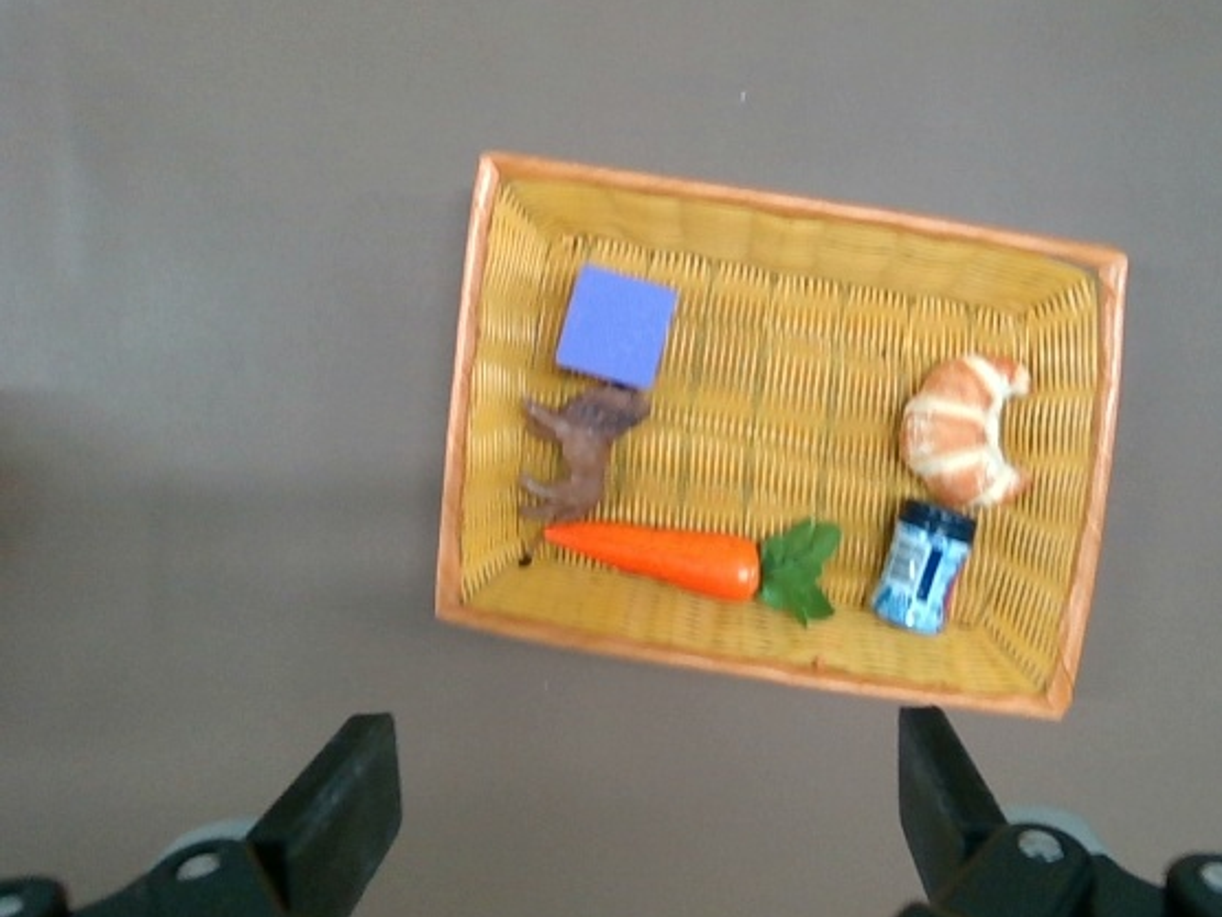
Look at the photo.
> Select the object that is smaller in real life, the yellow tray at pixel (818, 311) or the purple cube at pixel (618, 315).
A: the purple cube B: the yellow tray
A
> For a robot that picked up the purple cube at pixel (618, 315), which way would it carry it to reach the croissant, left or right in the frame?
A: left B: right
B
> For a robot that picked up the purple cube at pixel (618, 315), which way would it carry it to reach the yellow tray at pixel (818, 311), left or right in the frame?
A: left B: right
B
